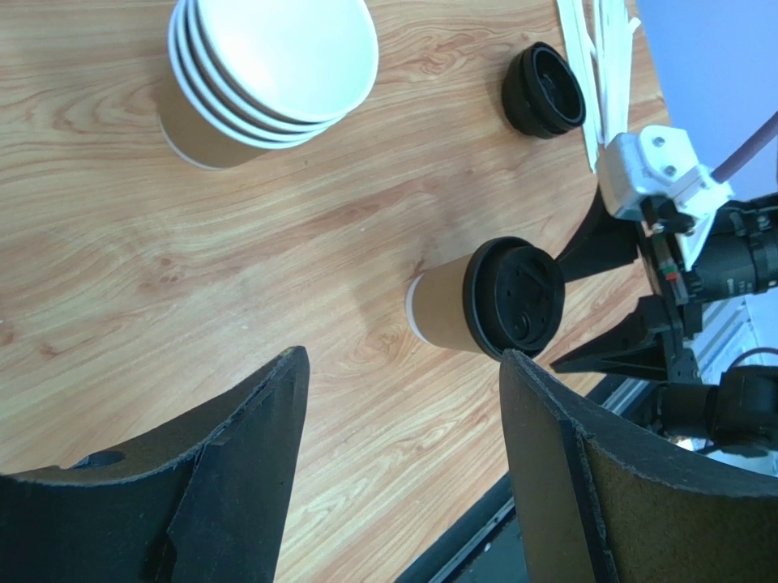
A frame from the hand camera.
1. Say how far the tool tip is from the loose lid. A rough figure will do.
447 mm
